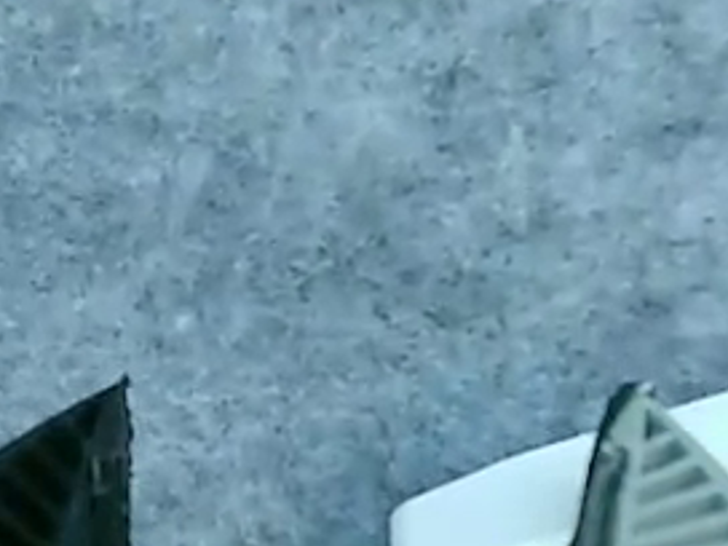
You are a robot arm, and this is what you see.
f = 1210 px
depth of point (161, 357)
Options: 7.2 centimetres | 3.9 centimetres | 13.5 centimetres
13.5 centimetres
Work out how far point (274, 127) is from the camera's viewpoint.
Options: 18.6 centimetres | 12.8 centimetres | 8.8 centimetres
12.8 centimetres
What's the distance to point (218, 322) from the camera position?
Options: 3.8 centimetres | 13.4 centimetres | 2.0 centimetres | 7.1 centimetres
13.4 centimetres
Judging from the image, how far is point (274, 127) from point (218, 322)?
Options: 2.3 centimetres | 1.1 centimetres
2.3 centimetres
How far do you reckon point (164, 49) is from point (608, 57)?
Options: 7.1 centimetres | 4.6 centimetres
4.6 centimetres
